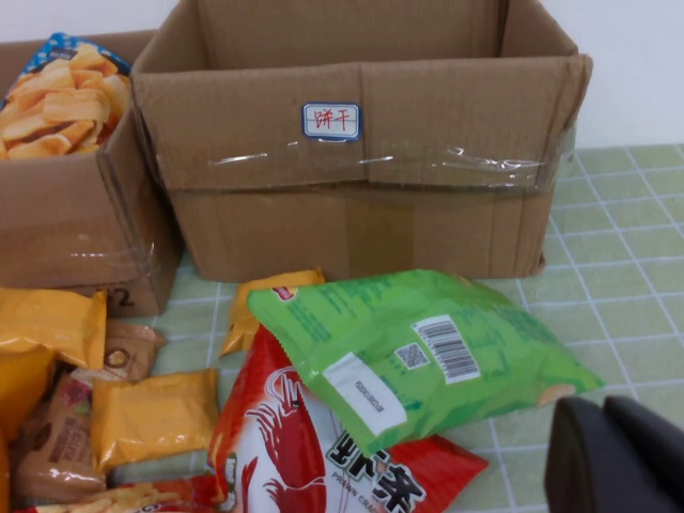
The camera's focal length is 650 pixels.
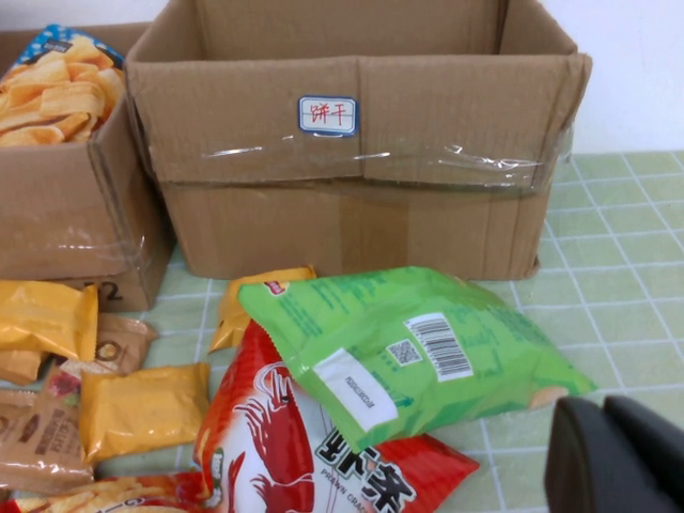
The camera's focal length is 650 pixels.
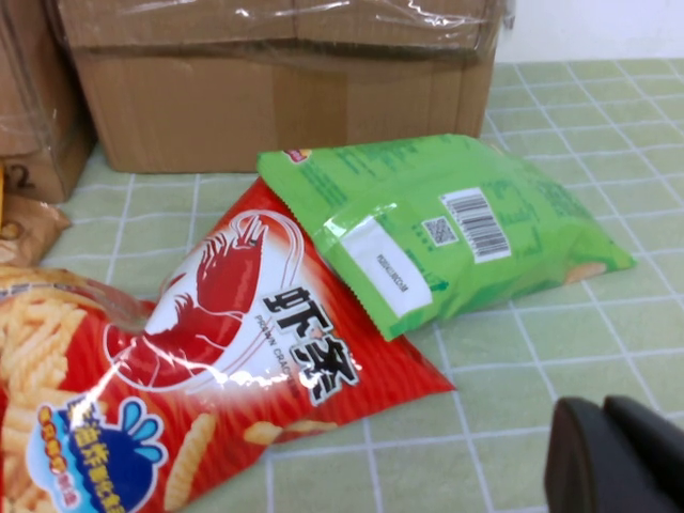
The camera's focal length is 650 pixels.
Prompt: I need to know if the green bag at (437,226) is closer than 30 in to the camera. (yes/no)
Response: Yes

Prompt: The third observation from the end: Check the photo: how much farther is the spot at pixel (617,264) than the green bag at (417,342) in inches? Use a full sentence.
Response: Compared with the green bag at (417,342), the spot at pixel (617,264) is farther from the lens by 6.8 in.

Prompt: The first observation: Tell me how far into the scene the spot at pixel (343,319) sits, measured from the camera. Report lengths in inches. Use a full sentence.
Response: The spot at pixel (343,319) lies at roughly 14.3 in from the camera.

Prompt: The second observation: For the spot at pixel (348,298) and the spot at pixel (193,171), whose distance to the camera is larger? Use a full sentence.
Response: Between the spot at pixel (348,298) and the spot at pixel (193,171), the one lying at greater depth is the spot at pixel (193,171).

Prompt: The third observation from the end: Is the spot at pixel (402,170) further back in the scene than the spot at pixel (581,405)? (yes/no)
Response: Yes

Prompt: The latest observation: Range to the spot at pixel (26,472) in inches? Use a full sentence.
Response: Relative to the camera, the spot at pixel (26,472) sits at a depth of 9.8 in.

